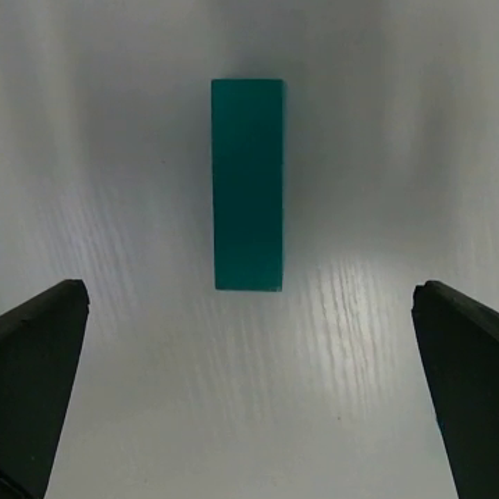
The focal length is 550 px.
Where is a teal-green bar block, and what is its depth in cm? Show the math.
Position in the image: (246, 104)
Edge pixels: (248, 79), (248, 289)
Size in the image = 289 − 79 = 210 px
Actual size ≈ 7.5 cm
Depth = focal length × actual size ÷ size in the image = 550 × 7.5 ÷ 210 = 19.6 cm
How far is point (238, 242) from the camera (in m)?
0.20
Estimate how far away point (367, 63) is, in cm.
20.2
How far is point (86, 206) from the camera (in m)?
0.22
